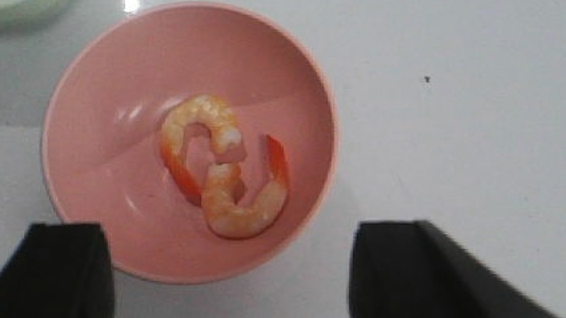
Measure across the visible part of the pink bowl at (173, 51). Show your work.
Real span ≈ 13.2 cm
Edges: (85, 49), (297, 233)
Span in the image = sqrt((297 - 85)^2 + (233 - 49)^2) = 281 px
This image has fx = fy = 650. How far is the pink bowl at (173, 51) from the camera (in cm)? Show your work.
Depth = focal length * real span / span in the image = 650 * 13.2 / 281 = 30.5 cm
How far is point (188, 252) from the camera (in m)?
0.313
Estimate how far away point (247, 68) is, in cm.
33.6
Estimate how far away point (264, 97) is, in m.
0.338
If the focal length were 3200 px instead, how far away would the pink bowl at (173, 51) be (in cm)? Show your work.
Depth = focal length * real span / span in the image = 3200 * 13.2 / 281 = 150.3 cm
